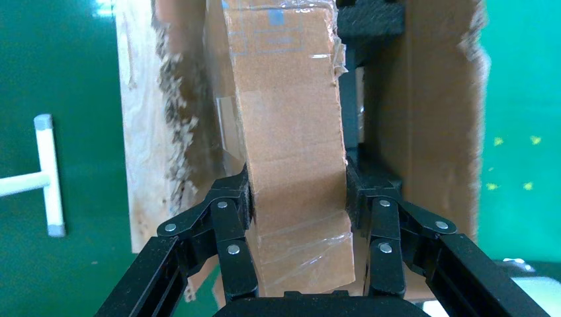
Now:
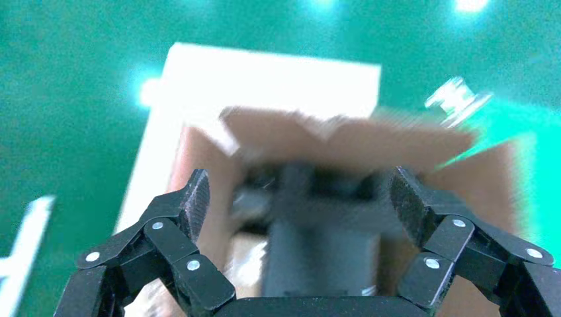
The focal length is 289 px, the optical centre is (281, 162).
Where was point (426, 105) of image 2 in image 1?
out of view
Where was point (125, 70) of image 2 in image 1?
out of view
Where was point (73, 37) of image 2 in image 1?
out of view
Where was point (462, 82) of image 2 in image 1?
out of view
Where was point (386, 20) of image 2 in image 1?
out of view
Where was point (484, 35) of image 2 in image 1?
out of view
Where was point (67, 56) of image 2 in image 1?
out of view
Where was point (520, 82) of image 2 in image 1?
out of view
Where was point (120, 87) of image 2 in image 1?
out of view
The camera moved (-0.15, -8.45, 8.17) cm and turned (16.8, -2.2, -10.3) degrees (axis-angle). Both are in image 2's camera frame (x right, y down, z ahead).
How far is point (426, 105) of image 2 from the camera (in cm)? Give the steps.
In image 1: out of view, so can't triangulate
Depth: about 41.5 cm
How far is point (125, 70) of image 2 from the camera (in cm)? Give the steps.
In image 1: out of view, so can't triangulate
Depth: about 46.8 cm
